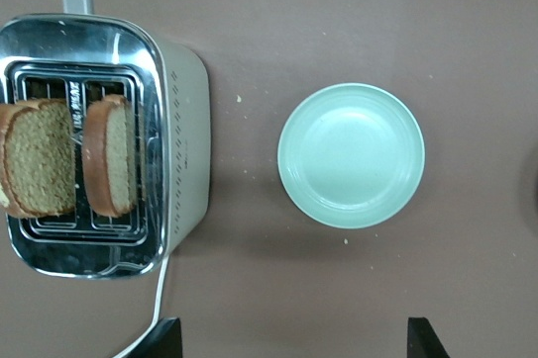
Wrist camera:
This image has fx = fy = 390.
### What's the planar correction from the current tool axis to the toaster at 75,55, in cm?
Left by 20.4cm, up by 15.7cm.

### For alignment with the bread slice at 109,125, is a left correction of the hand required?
Yes.

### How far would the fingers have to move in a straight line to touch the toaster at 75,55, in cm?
Roughly 31.5cm.

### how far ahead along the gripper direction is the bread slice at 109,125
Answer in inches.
Roughly 6.3in.

